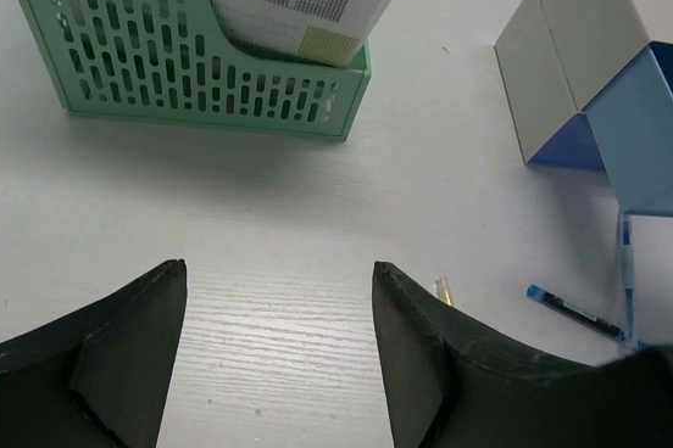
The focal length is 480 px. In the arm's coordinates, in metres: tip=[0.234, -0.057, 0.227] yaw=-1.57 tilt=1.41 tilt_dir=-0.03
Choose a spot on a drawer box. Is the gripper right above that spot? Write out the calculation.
Drawer box: at (572, 44)
Where the gripper would land: (232, 394)
Error right in the picture ≈ 0.270 m
Error up in the picture ≈ 0.284 m
Picture right, in the arm's axes = (cos(yaw), sin(yaw)) = (cos(-1.57), sin(-1.57)) = (0.001, -1.000)
Picture up, in the arm's axes = (-sin(yaw), cos(yaw)) = (1.000, 0.001)
Move = error right * picture right + error up * picture up = 0.270 * (0.001, -1.000) + 0.284 * (1.000, 0.001) = (0.284, -0.270) m
Target = tip + move = (0.234, -0.057) + (0.284, -0.270) = (0.518, -0.327) m
Length of the move = sqrt(0.284^2 + (-0.270)^2) = 0.392 m
Lined up (within 0.02 m)? 0.392 >= 0.02, so no
